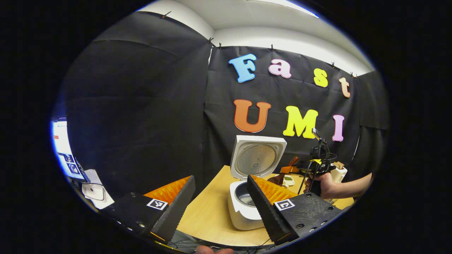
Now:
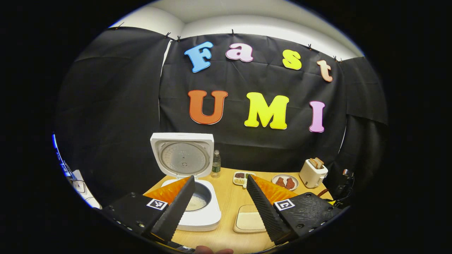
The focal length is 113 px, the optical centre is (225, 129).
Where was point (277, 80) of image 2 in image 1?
[310, 96]
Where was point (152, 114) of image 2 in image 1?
[198, 118]
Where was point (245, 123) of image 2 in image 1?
[284, 133]
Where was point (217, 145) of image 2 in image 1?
hidden
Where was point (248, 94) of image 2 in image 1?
[287, 107]
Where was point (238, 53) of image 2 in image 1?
[279, 69]
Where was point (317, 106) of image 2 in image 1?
[338, 118]
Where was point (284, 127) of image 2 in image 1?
[313, 136]
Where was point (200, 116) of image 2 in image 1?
[244, 124]
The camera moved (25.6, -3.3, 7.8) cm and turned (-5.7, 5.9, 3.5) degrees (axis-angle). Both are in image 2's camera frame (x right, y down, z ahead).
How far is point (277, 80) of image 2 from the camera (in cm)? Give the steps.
In image 1: (310, 96)
Lens distortion: too large to triangulate
Estimated depth ≈ 70.4 cm
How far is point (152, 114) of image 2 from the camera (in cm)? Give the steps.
In image 1: (198, 118)
Lens distortion: too large to triangulate
Estimated depth ≈ 77.0 cm
